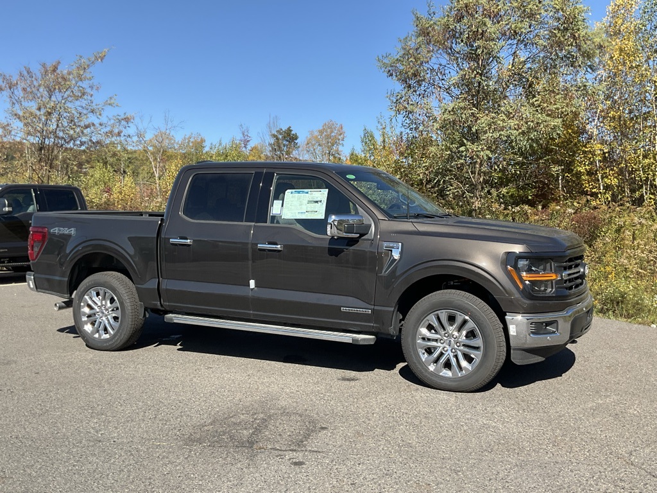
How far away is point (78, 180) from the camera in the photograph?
85.6 feet

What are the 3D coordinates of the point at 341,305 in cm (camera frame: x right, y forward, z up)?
(11, 535, -54)

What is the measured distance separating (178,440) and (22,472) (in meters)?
0.93

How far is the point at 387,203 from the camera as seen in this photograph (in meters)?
5.61

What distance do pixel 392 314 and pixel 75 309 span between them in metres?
3.63

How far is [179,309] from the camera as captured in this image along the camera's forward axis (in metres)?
6.14

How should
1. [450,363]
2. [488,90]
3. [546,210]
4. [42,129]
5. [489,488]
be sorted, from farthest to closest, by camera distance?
[42,129] > [488,90] > [546,210] > [450,363] > [489,488]

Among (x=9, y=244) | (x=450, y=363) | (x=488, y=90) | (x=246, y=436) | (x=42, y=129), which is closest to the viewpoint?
(x=246, y=436)

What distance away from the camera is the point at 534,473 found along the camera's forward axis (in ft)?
11.4

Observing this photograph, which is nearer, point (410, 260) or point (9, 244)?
point (410, 260)

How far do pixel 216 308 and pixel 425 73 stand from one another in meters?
14.7

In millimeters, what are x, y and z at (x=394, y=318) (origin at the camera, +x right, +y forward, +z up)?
(589, 5266, -647)

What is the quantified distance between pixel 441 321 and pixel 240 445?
207cm

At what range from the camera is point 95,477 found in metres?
3.41

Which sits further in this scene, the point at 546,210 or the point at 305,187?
the point at 546,210

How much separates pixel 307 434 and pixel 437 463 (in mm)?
935

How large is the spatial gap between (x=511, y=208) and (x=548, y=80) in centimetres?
520

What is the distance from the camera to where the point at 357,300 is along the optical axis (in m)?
5.32

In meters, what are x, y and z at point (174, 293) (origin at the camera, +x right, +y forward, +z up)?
(-1.59, 6.07, -0.49)

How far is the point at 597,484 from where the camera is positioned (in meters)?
3.32

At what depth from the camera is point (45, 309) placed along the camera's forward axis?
891cm

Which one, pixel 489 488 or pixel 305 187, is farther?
pixel 305 187

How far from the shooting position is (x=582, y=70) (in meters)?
18.7
